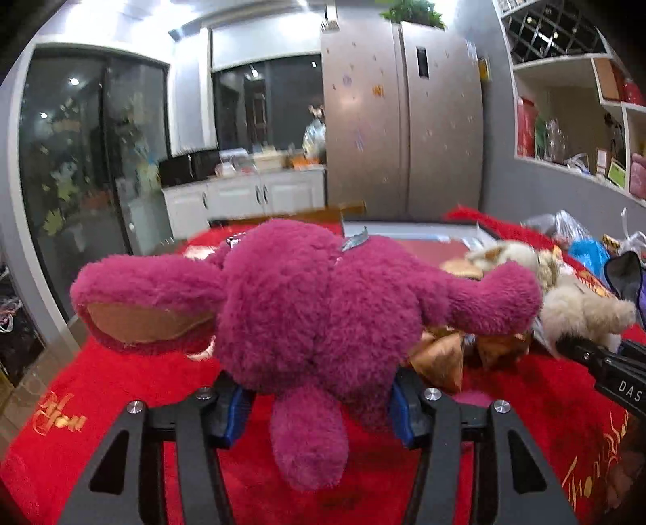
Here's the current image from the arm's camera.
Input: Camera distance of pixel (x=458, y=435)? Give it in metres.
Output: Approx. 0.052 metres.
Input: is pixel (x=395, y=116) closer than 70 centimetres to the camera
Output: No.
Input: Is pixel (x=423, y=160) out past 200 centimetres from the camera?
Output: No.
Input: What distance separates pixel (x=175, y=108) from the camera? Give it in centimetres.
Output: Approx. 161.9 centimetres.
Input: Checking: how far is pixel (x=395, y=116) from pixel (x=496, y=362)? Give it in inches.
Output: Approx. 49.5 inches.
